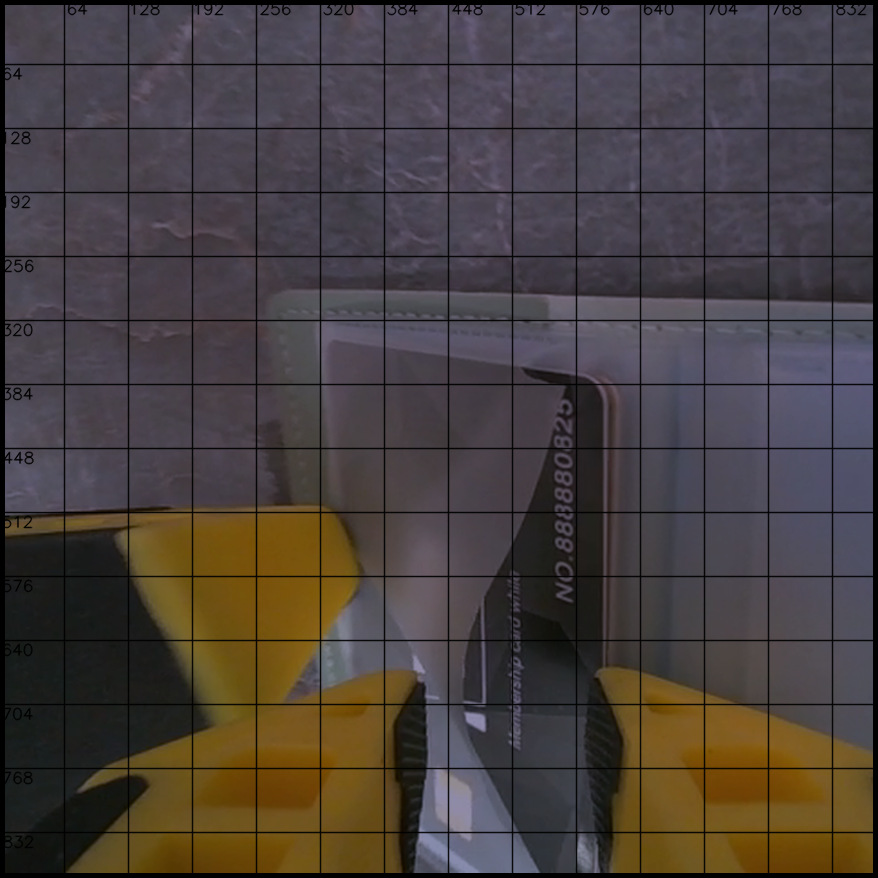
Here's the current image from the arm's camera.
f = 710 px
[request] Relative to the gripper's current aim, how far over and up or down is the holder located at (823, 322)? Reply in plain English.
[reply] The end effector points straight at the holder located at (823, 322) after shifting 36 millimetres right and 49 millimetres up.
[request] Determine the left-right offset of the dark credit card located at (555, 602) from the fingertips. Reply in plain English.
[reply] Seen from the wrist camera, the dark credit card located at (555, 602) is offset from the fingertips by 7 millimetres right.
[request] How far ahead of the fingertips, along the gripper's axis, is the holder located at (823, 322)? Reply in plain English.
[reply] Along the tool axis, the holder located at (823, 322) sits beyond the tool tip by 8 millimetres.
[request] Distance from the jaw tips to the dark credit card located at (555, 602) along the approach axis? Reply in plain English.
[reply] Along where the gripper points, the separation between its tips and the dark credit card located at (555, 602) is 14 millimetres.
